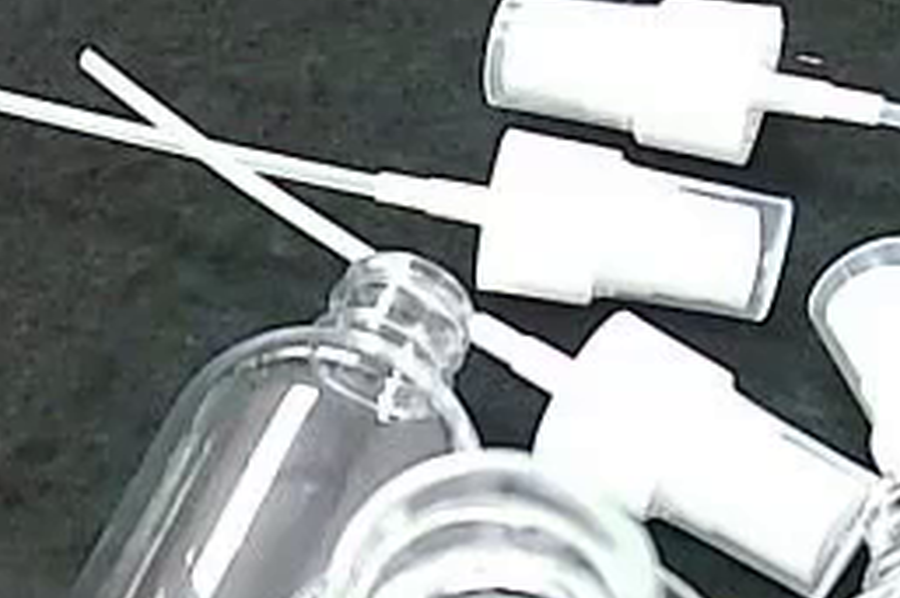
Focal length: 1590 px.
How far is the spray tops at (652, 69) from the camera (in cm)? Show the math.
Physical size ≈ 5.9 cm
Endpoints: (489, 46), (884, 103)
Apparent size = √((884 − 489)² + (103 − 46)²) = 399 px
Depth = focal length × physical size / apparent size = 1590 × 5.9 / 399 = 23.5 cm
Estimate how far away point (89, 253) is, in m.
0.250
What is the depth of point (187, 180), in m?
0.255
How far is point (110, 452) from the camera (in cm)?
23.1
